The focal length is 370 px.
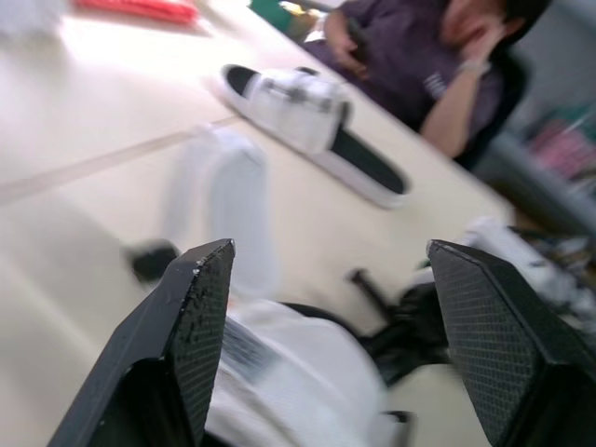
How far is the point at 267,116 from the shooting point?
36.3 cm

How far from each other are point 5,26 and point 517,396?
1.144ft

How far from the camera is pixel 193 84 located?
382 millimetres

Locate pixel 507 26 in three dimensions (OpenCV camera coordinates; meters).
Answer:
(0.497, -0.476, 0.869)

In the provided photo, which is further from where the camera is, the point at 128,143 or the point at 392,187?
the point at 392,187

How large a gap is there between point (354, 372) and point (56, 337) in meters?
0.141

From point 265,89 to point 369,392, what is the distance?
0.953ft

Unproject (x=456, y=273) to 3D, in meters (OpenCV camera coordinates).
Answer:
(0.038, 0.012, 0.088)

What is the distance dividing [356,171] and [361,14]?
30.54 inches

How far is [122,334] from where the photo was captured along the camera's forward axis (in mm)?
63

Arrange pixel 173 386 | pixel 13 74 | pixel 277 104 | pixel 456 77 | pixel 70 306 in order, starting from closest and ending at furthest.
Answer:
pixel 173 386 → pixel 70 306 → pixel 13 74 → pixel 277 104 → pixel 456 77

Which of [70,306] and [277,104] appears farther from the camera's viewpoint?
[277,104]

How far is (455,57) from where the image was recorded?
36.18 inches

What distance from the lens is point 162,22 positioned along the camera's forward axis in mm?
439

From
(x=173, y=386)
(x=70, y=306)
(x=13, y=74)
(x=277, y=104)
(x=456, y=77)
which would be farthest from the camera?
(x=456, y=77)

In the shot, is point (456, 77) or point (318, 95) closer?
point (318, 95)

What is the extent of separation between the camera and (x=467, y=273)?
0.083 m

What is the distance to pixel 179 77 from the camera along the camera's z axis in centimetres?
37.6

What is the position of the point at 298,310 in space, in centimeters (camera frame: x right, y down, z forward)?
(-0.1, 5.5, 23.4)

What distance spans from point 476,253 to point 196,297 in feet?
0.209

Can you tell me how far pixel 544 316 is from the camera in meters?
0.063

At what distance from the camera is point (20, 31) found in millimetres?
259

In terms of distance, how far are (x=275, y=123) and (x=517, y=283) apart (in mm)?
321
